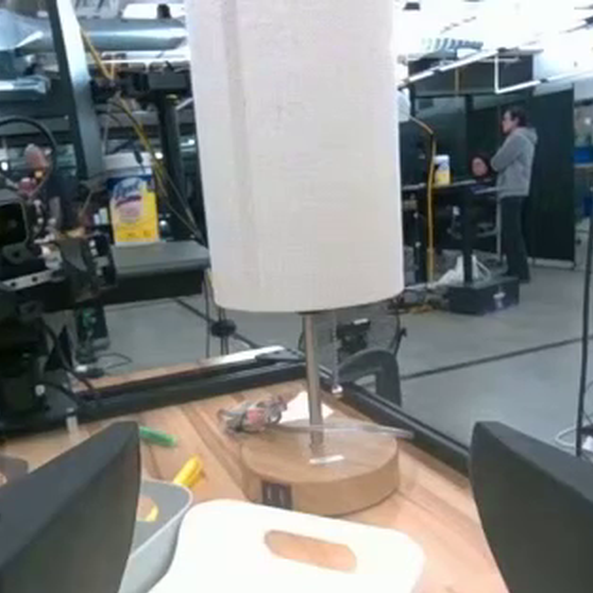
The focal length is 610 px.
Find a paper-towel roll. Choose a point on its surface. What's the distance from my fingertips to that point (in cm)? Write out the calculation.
Where the fingertips would meet: at (309, 449), depth ~ 10.9 cm
Paper-towel roll: at (291, 57), depth ~ 38.6 cm
Forward = object depth - fingertip depth = 38.6 - 10.9 = 27.7 cm
Right of the fingertips ~ 1.6 cm
Down from the fingertips ~ -20.1 cm
Straight-line distance = sqrt(forward**2 + right**2 + down**2) = sqrt(27.7**2 + 1.6**2 + (-20.1)**2) = 34.3 cm
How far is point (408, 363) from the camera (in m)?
3.799
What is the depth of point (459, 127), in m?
4.950
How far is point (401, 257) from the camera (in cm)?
45.5
